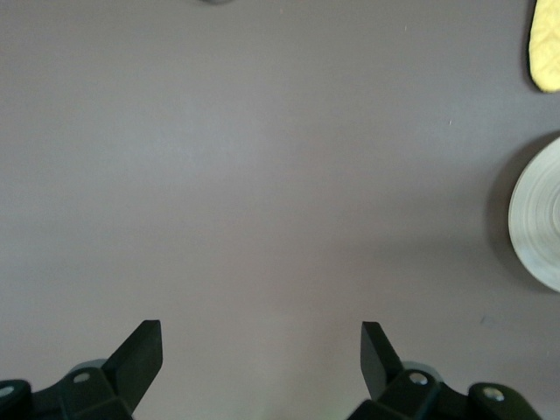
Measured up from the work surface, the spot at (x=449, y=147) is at 0.0 centimeters.
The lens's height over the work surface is 63.4 centimeters.
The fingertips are 48.0 centimeters off the work surface.
